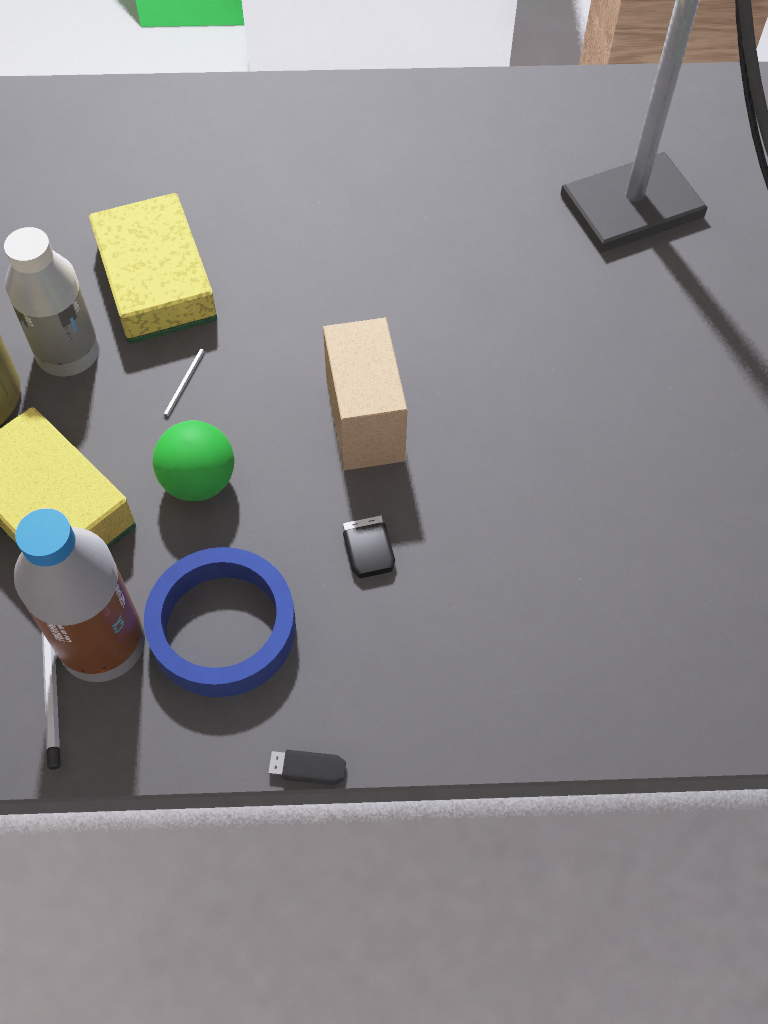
Question: How far into the scene is the surface at (11,523), counting from the camera?
Answer: approx. 770 millimetres

Question: From where this photo was taken, how far away is the surface at (226,894)?
Answer: approx. 1475 millimetres

Question: Is the surface at (405,71) more distant from the camera than 2000 millimetres?
Answer: no

